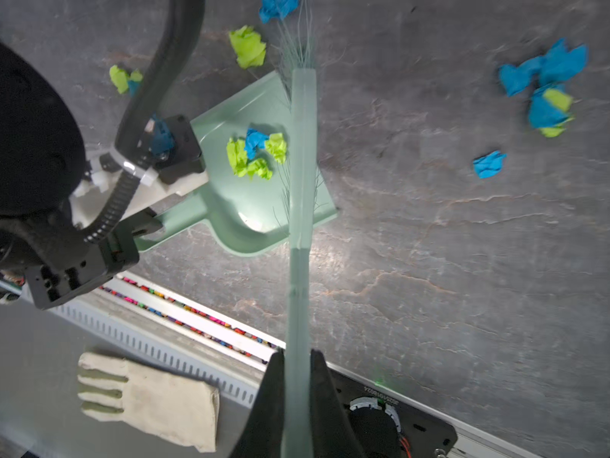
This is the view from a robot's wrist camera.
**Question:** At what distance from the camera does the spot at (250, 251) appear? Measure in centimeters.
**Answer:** 27.9 cm

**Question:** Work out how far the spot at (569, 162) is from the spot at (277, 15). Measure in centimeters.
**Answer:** 28.7 cm

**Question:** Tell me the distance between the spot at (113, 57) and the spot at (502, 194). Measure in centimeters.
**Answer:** 42.7 cm

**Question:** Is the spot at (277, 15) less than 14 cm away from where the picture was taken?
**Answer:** nope

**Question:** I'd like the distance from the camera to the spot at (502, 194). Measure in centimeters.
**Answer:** 24.8 cm

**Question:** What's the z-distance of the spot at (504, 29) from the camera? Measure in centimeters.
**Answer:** 21.3 cm

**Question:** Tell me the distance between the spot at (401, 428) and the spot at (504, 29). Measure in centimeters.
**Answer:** 42.3 cm

